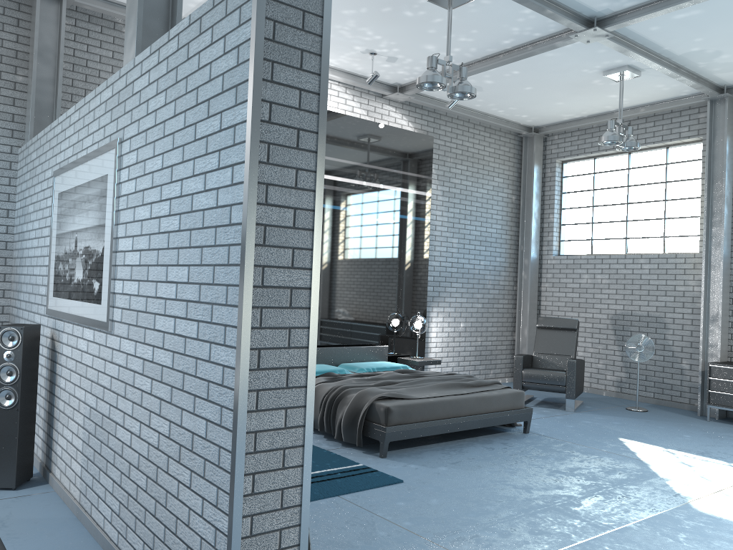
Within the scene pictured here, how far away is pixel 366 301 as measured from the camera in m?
8.02

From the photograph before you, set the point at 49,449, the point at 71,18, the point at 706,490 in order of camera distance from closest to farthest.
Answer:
the point at 49,449, the point at 706,490, the point at 71,18

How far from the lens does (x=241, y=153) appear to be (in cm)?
223

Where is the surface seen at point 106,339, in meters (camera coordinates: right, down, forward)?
(-1.39, 0.35, 3.38)

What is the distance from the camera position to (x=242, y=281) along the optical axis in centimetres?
217

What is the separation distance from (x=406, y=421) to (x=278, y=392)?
10.7 ft

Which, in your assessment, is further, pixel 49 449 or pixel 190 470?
pixel 49 449

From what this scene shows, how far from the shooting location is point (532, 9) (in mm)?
5560

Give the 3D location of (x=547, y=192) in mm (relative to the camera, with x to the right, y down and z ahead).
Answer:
(2836, -1297, 9961)

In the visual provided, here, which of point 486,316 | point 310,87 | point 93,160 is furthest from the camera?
point 486,316

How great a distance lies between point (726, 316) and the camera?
25.1ft

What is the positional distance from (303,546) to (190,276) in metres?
1.12

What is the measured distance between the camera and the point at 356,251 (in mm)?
7916

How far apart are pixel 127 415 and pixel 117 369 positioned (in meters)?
0.27

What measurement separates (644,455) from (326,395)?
290cm

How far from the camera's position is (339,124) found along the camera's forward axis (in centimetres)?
774

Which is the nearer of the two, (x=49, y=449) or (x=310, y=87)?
(x=310, y=87)

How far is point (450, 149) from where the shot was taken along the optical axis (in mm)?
9135

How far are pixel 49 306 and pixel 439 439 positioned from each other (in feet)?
11.6

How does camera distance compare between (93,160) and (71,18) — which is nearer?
(93,160)

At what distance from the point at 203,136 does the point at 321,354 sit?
16.9 ft

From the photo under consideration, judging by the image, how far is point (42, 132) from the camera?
4.93 m

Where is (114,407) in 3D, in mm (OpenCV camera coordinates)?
(-1274, 672, 3213)
